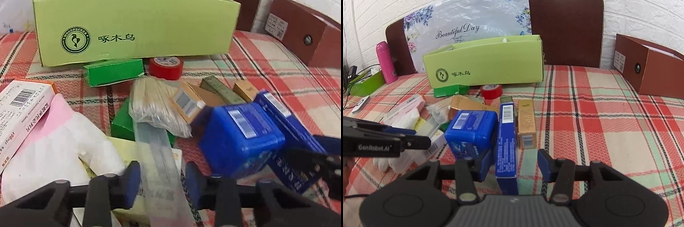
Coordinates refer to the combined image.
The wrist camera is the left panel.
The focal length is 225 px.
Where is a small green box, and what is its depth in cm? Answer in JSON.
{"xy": [114, 72], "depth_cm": 22.5}
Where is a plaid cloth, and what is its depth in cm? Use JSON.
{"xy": [271, 77], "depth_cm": 35.8}
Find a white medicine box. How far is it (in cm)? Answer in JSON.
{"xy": [5, 125], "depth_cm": 16.6}
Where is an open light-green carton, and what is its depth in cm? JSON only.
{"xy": [135, 22], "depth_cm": 25.9}
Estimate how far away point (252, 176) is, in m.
0.205
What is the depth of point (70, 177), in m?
0.148
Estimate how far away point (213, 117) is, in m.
0.191
